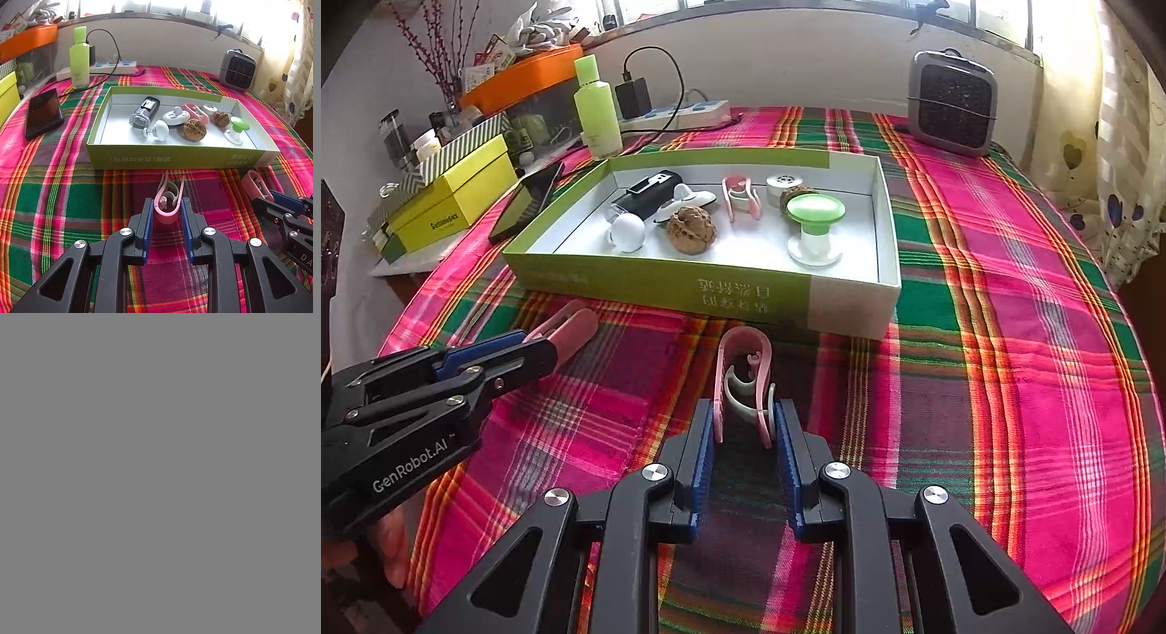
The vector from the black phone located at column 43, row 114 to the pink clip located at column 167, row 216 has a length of 25.9cm.
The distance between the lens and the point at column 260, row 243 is 5.5cm.
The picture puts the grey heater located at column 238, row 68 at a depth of 36.5cm.
